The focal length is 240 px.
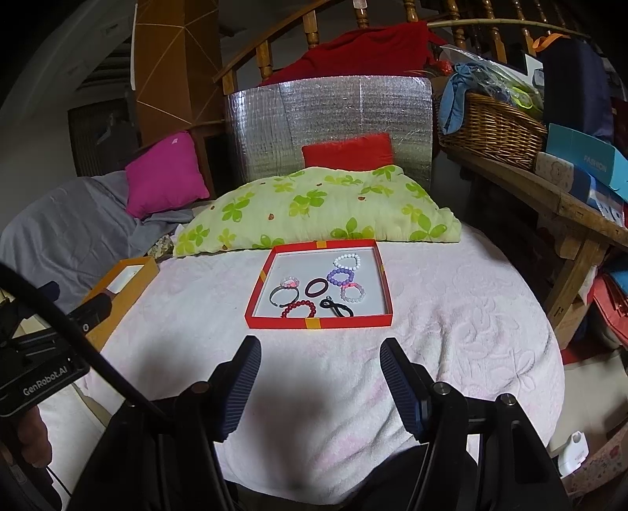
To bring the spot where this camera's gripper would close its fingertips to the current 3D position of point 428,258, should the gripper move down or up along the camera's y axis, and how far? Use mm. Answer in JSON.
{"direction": "up", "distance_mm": 81}

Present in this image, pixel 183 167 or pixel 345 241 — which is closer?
pixel 345 241

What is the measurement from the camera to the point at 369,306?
0.45 meters

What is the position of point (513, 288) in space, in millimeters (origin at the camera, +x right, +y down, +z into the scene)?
(479, 30, 446)

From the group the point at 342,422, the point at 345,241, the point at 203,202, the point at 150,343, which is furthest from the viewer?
the point at 203,202

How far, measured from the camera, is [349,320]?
0.41m

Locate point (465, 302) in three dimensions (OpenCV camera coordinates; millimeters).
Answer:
(307, 55, 434)

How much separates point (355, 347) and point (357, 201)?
0.41 m

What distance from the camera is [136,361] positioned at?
1.253 ft

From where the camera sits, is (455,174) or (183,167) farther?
(455,174)

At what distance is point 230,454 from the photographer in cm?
25.5

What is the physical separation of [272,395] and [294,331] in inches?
5.11

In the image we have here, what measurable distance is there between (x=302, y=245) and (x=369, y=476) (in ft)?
1.77

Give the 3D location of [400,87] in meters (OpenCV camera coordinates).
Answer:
(0.366, -0.839, 0.782)

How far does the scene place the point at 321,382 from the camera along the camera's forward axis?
1.109 feet

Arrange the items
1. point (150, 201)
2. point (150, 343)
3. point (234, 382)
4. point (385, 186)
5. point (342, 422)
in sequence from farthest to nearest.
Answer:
point (150, 201)
point (385, 186)
point (150, 343)
point (342, 422)
point (234, 382)

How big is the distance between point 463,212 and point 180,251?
1.32 meters

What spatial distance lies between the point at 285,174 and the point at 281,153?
0.391 ft

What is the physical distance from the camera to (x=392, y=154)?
3.304 ft

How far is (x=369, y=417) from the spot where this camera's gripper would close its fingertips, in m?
0.23

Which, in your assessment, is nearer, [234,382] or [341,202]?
[234,382]

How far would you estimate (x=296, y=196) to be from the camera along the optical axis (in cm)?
69.0

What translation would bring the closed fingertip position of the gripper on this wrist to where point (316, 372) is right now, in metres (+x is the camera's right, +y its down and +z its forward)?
(-0.004, 0.112, 0.224)

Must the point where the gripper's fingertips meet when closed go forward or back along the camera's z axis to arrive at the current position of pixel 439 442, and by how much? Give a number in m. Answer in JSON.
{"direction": "back", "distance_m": 0.079}

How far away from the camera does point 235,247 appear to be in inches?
27.35

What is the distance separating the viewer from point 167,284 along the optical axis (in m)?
0.60

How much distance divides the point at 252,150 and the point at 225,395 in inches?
50.73
